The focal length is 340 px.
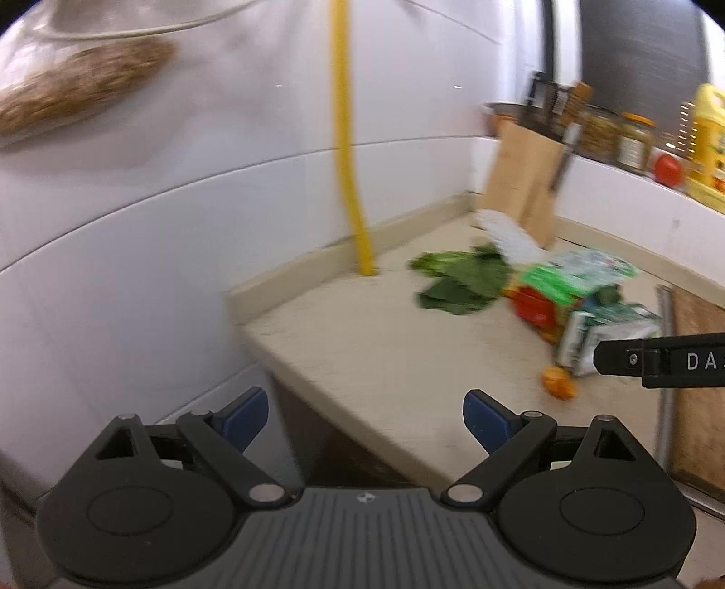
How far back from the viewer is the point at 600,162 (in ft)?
1.54

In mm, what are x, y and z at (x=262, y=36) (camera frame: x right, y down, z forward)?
(-104, -287, 249)

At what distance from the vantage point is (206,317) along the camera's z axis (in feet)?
1.15

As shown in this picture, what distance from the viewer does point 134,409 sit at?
12.22 inches

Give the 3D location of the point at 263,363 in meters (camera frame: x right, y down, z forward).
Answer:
(-0.112, 0.055, 0.363)

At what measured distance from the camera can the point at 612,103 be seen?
45.2 centimetres

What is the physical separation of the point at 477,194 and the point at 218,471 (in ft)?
2.38

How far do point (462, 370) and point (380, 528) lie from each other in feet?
0.88

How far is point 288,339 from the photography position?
351 mm

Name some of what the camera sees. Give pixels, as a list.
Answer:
- wooden board (698, 395)

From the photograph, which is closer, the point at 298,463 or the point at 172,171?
the point at 172,171

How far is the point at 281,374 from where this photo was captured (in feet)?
1.10

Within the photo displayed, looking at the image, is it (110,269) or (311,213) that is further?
(311,213)

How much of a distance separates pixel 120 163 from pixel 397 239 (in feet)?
1.33

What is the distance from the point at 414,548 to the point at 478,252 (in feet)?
1.50

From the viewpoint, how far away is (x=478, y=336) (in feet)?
1.12

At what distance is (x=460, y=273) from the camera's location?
0.41 metres
